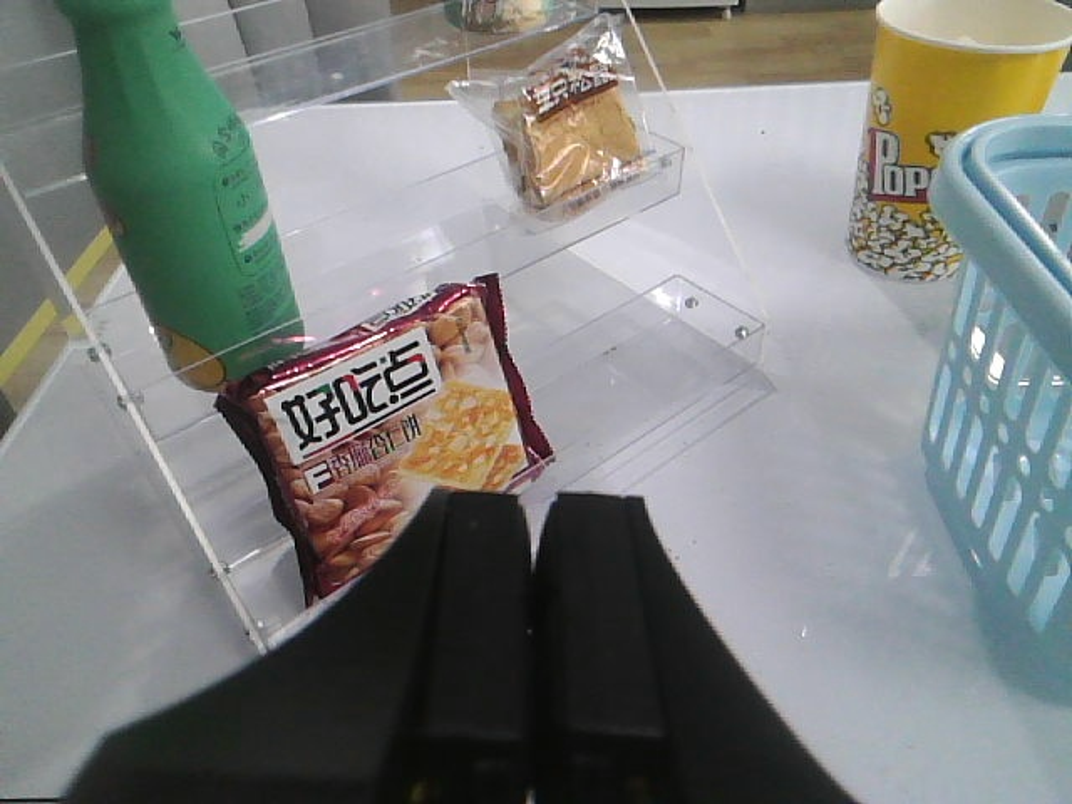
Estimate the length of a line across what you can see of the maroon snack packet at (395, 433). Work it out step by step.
True span ≈ 13.7 cm
Edge pixels: (268, 495), (519, 375)
Apparent span = √((519 - 268)² + (495 - 375)²) = 278 px
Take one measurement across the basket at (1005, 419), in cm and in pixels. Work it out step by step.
True span ≈ 24.2 cm
Edge pixels: (996, 119), (996, 642)
Apparent span = 642 - 119 = 523 px
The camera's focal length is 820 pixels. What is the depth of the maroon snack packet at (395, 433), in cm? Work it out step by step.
Depth = focal length · true span / apparent span = 820 · 13.7 / 278 = 40.4 cm
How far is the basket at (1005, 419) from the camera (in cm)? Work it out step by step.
Depth = focal length · true span / apparent span = 820 · 24.2 / 523 = 37.9 cm
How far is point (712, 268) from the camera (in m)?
0.628
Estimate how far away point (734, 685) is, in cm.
7.8
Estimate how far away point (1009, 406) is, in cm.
35.2
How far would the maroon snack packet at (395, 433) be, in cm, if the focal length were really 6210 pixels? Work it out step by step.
Depth = focal length · true span / apparent span = 6210 · 13.7 / 278 = 306.0 cm
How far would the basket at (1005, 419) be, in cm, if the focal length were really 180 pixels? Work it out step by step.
Depth = focal length · true span / apparent span = 180 · 24.2 / 523 = 8.3 cm
